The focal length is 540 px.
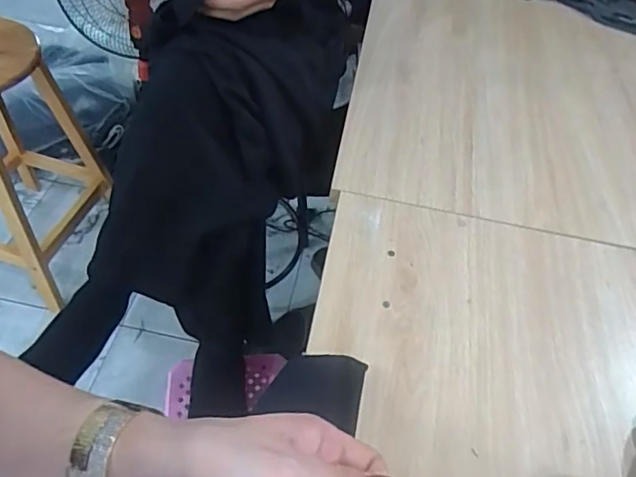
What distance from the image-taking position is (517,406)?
529 mm

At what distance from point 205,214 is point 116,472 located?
0.49 metres

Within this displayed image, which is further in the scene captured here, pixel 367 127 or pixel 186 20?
pixel 367 127

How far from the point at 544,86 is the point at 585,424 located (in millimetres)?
527

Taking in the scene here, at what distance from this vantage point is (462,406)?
52.5 cm

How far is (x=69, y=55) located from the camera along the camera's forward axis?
5.530 ft

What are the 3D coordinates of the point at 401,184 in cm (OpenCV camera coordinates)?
(10.7, -7.3, 69.1)

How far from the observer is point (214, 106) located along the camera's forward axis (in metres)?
0.66

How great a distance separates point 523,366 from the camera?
21.73 inches

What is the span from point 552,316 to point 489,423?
0.14 m

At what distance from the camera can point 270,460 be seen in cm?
27.2

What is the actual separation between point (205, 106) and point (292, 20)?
0.558 feet

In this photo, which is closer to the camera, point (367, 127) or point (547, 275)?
point (547, 275)

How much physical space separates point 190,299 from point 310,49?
39.4cm

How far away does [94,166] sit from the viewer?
1.38 meters

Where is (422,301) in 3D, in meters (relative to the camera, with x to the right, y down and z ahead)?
(0.111, 0.063, 0.587)

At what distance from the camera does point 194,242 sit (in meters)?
0.76

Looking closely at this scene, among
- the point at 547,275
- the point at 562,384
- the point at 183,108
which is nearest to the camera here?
the point at 562,384

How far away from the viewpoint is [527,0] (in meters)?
0.98

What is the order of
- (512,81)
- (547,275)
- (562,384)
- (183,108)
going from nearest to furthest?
(562,384), (547,275), (183,108), (512,81)

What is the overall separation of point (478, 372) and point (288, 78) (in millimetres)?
446

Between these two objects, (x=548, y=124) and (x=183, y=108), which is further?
(x=548, y=124)

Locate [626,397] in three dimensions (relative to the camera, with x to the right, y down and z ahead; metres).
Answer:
(0.295, 0.148, 0.544)
